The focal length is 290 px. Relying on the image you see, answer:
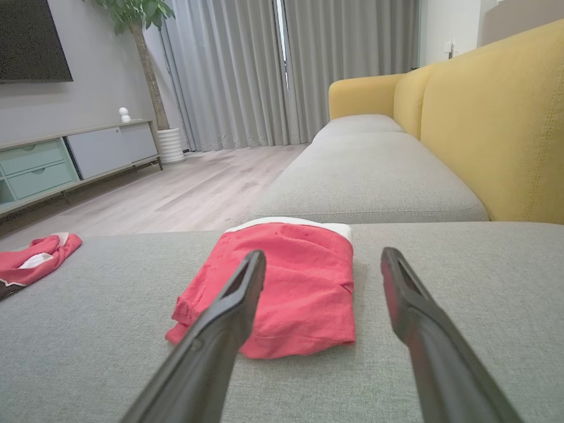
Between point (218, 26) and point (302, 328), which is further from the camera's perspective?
point (218, 26)

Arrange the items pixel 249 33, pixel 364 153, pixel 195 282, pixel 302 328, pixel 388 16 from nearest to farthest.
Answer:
1. pixel 302 328
2. pixel 195 282
3. pixel 364 153
4. pixel 388 16
5. pixel 249 33

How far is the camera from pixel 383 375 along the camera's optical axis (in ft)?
0.651

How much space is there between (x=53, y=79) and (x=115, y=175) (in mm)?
957

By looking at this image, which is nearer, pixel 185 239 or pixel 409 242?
pixel 409 242

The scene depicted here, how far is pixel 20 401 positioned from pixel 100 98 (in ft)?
10.718

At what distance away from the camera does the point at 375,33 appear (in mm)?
3158

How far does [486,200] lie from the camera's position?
2.018ft

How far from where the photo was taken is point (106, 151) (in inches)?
98.91

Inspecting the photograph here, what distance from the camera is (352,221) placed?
0.621m

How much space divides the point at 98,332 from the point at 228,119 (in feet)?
12.687

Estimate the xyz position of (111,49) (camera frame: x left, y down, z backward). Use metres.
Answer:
(1.634, -1.557, -3.081)

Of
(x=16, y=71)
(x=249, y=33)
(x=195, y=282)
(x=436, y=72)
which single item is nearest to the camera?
(x=195, y=282)

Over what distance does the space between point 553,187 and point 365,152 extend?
602mm

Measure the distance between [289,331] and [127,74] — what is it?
3.733m

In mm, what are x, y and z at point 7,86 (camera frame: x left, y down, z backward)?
(1867, -855, -2189)

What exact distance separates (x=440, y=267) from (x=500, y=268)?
6.6 centimetres

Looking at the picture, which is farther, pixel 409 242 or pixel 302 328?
pixel 409 242

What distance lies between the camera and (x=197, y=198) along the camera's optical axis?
80.86 inches

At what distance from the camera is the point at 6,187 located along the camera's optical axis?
6.130 feet

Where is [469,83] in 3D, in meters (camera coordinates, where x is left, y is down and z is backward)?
(-0.526, -0.364, -0.776)

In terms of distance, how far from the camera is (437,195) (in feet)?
1.985

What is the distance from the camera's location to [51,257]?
46.4 cm
